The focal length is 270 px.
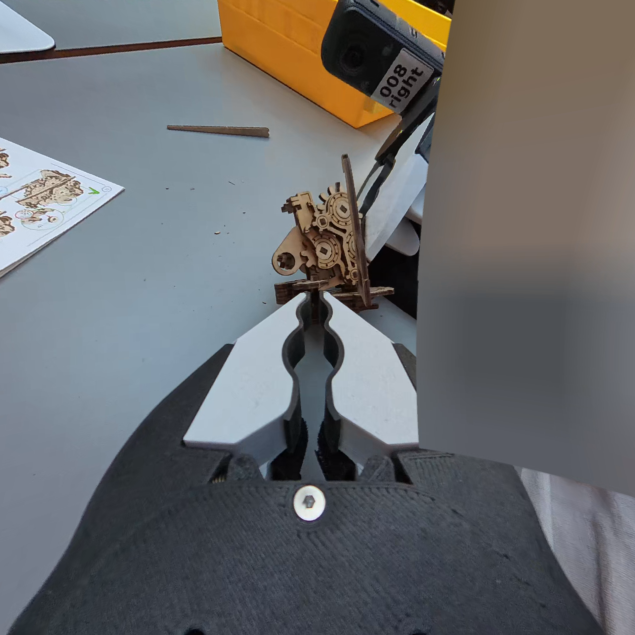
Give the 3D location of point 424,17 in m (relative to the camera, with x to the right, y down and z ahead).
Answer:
(0.160, -0.451, 0.400)

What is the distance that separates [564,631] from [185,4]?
2.605 feet

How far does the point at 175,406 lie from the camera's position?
2.90 inches

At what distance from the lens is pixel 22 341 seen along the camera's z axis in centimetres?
14.5

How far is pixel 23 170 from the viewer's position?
205 mm

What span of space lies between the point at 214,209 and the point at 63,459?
19.3 cm

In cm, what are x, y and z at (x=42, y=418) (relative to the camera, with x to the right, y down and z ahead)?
(-13.4, 4.9, 13.0)

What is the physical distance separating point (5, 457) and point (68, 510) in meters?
0.039

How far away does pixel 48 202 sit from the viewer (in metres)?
0.195

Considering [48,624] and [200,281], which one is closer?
[48,624]

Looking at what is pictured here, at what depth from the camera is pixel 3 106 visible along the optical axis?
0.236m

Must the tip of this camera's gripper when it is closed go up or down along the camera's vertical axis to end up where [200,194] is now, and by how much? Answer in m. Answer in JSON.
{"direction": "up", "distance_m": 0.094}

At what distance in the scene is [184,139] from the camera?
271mm

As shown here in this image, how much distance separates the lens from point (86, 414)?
0.135m

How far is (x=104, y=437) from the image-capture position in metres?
0.132

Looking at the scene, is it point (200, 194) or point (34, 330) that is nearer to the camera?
point (34, 330)

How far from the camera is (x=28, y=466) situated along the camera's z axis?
12.0cm

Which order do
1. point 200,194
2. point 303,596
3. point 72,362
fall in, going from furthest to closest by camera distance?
point 200,194 → point 72,362 → point 303,596

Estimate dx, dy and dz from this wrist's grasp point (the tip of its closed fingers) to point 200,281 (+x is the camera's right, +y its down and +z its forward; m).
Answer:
(-0.083, -0.011, 0.037)

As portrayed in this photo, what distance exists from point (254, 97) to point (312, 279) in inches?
13.55

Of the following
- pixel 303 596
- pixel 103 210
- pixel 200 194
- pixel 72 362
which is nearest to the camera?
pixel 303 596

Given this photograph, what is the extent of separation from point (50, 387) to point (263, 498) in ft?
0.506

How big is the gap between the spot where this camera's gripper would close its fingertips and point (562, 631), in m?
0.134

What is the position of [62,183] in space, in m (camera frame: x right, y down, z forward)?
(-0.198, -0.104, 0.207)

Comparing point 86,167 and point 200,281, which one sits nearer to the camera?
point 200,281

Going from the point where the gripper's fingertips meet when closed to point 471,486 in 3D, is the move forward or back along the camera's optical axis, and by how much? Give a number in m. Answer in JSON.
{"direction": "back", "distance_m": 0.097}

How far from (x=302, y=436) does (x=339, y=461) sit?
0.081ft
